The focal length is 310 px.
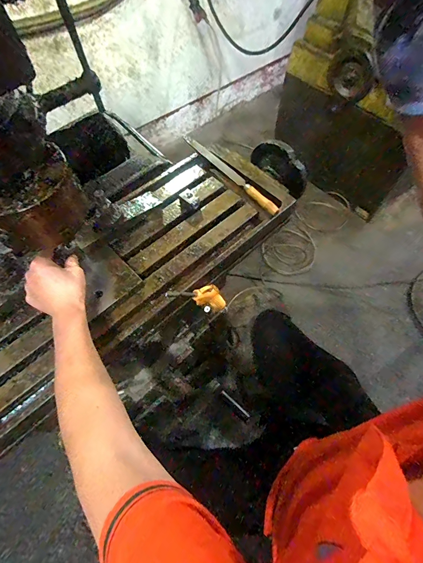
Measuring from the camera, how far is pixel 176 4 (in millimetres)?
1427

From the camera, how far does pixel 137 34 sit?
1.445 meters

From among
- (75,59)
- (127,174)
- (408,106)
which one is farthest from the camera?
(75,59)

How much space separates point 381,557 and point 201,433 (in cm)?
47.8

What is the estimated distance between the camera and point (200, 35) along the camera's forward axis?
165.3 cm

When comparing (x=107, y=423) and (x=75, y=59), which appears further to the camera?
(x=75, y=59)

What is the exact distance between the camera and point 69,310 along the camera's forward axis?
0.393 m

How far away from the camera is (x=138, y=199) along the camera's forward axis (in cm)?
55.1

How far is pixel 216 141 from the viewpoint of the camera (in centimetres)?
223.5

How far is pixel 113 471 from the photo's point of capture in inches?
10.51

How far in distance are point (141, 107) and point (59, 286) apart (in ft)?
5.369

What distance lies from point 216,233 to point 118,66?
141.2cm

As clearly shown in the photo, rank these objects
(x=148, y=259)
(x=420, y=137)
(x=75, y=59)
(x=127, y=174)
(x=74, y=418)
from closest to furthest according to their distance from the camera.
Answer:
(x=420, y=137), (x=74, y=418), (x=148, y=259), (x=127, y=174), (x=75, y=59)

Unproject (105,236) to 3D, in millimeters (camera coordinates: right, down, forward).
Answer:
(-185, -79, 535)

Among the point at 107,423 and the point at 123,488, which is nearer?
the point at 123,488

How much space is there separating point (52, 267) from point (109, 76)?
148.5cm

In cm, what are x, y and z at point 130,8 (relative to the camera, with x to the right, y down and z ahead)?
(-35.4, -119.5, 134.3)

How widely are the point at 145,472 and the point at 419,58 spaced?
381mm

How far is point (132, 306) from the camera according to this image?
1.603ft

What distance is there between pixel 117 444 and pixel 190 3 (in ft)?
6.034

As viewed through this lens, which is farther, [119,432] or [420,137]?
[119,432]

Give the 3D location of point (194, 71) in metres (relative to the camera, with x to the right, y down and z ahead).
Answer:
(-0.098, -1.234, 1.800)

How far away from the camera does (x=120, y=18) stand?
134.9cm
